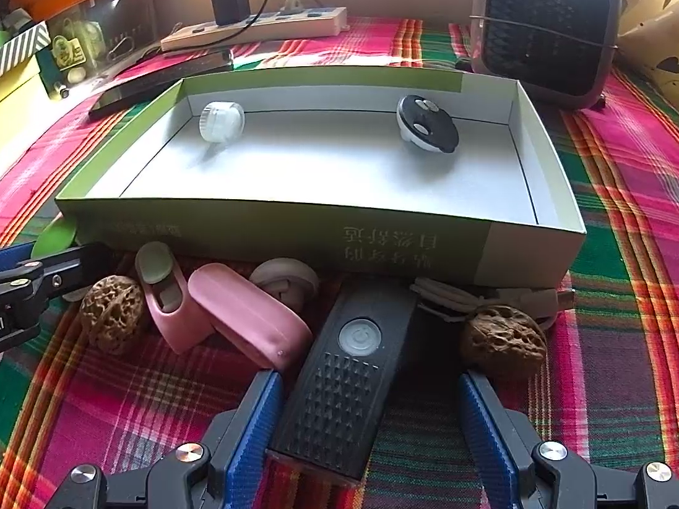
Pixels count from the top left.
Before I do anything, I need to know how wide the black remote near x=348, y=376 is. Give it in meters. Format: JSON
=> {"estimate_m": 0.03}
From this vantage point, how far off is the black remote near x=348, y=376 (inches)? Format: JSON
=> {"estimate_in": 4}
